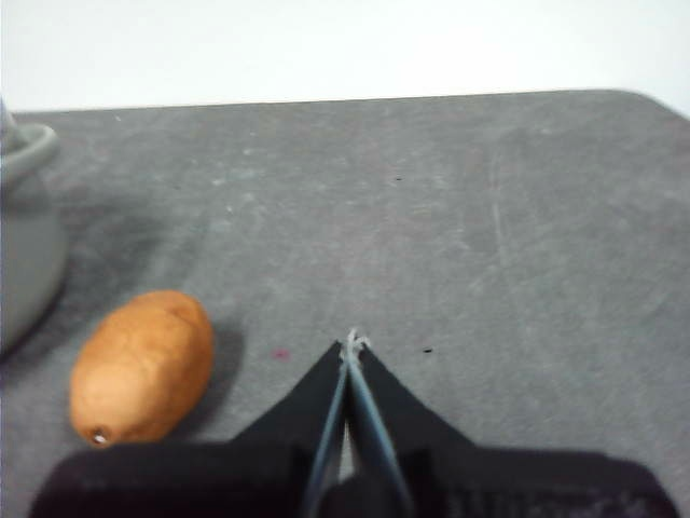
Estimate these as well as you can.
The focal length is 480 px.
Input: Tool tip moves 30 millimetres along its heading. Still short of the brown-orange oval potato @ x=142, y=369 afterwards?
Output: Yes
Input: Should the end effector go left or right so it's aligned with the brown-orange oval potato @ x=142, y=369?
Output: Left
